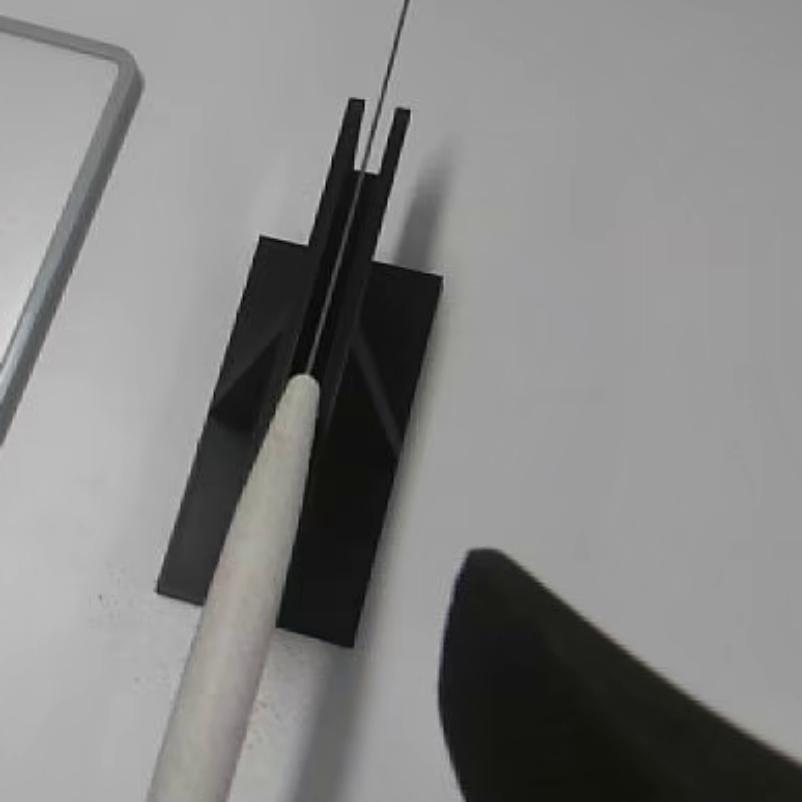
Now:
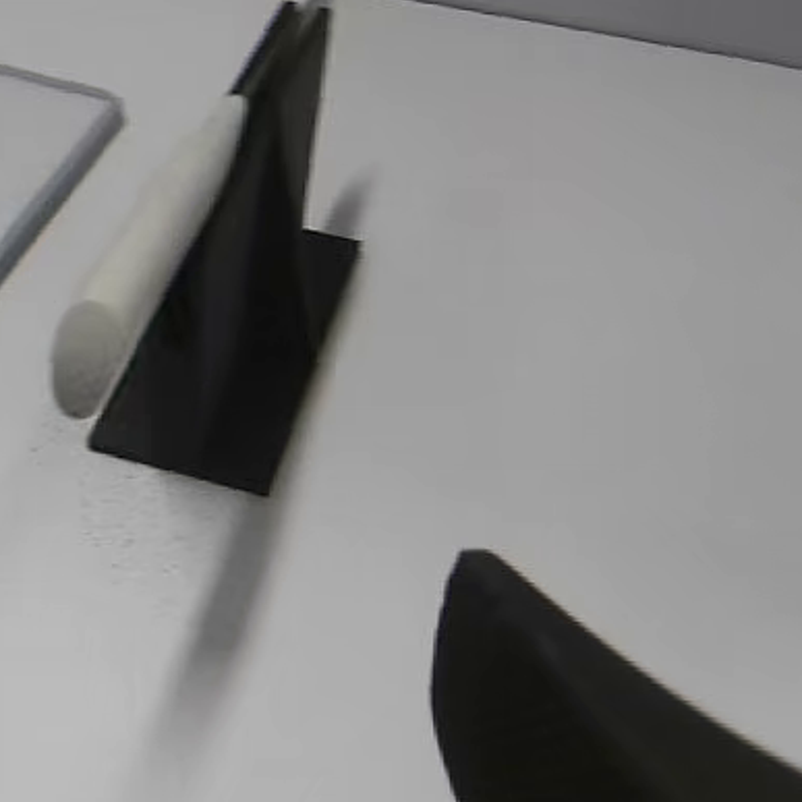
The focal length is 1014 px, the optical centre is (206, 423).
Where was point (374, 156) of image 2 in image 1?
[452, 121]
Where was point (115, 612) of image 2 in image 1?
hidden
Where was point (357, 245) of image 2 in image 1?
[438, 286]
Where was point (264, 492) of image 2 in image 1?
[350, 642]
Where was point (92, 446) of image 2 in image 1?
[162, 591]
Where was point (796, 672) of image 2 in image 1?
out of view
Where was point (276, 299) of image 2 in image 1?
[350, 425]
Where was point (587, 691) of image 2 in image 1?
on the gripper
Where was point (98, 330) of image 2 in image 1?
out of view
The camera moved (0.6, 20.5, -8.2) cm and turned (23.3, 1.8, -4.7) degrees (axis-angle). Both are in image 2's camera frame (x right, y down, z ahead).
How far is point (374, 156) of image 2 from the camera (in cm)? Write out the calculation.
In image 1: (452, 121)
Lens distortion: small
Corrected for the turn = (452, 121) rotated by (-23.3, -1.8, 4.7) degrees = (417, 562)
Parallax in y = 562 − 156 = 406 px
Pixels from centre = 562 − 423 = 139 px
Depth = (focal length × move down − pixels from centre × move ahead) ÷ parallax = (1014 × 20.5 − 139 × (-8.2)) ÷ 406 = (20787 − (-1139.8)) ÷ 406 = 21926.8 ÷ 406 = 54.0 cm
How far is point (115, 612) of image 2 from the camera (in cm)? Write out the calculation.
In image 1: hidden, so can't triangulate
Depth ≈ 37.1 cm
